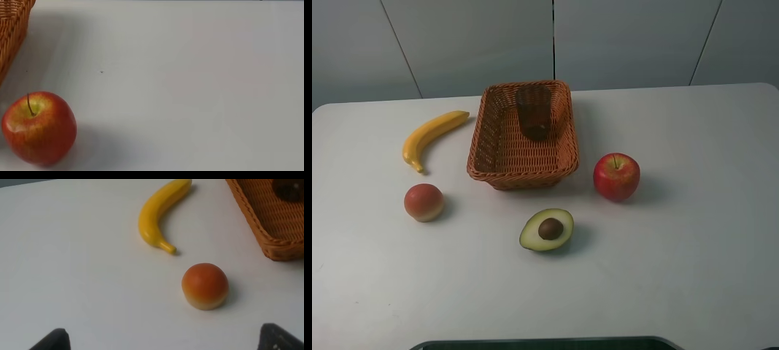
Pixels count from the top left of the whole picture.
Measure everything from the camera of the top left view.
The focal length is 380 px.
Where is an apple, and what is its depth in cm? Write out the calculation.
Pixel: (39, 128)
Endpoints: (18, 100), (64, 156)
Size in the image = sqrt((64 - 18)**2 + (156 - 100)**2) = 72 px
Actual size ~ 8.3 cm
Depth = focal length * actual size / size in the image = 380 * 8.3 / 72 = 43.8 cm
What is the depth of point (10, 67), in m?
0.579
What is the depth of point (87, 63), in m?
0.571
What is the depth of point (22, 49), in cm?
60.6
